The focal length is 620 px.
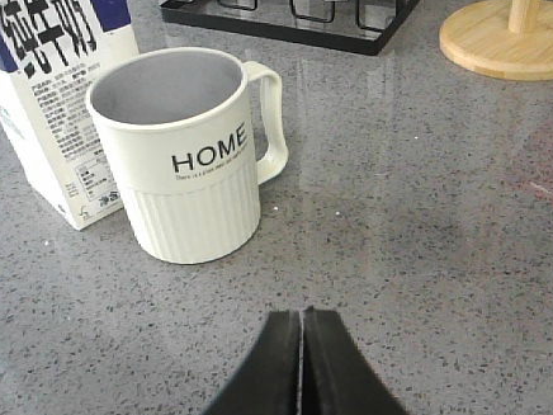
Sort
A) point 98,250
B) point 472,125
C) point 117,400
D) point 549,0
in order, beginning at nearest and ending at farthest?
point 117,400 → point 98,250 → point 472,125 → point 549,0

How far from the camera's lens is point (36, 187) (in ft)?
1.390

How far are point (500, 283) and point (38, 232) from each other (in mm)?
274

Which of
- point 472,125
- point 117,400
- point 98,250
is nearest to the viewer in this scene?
point 117,400

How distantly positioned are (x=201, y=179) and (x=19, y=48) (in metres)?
0.113

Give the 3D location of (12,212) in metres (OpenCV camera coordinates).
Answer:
(-0.170, 0.003, 0.411)

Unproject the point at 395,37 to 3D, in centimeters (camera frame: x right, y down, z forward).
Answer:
(10.5, -15.1, 55.1)

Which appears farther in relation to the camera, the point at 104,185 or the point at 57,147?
the point at 104,185

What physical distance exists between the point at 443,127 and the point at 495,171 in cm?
5.9

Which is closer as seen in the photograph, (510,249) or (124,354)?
(124,354)

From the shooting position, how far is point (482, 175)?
396 millimetres

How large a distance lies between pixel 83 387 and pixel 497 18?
447 millimetres

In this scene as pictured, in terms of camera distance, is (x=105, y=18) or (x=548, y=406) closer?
(x=548, y=406)

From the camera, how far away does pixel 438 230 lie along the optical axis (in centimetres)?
36.2

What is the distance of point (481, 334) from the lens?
0.995 feet

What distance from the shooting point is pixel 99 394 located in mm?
299

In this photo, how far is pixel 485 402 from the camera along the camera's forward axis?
0.901 ft

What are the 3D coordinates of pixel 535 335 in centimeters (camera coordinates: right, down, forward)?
(12.6, 6.2, 30.1)

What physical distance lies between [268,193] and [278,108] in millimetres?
57

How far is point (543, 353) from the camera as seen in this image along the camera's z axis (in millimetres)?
292

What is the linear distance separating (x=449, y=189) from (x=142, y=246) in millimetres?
191

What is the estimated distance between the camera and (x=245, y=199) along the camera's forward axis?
0.353 m

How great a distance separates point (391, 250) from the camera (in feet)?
1.158
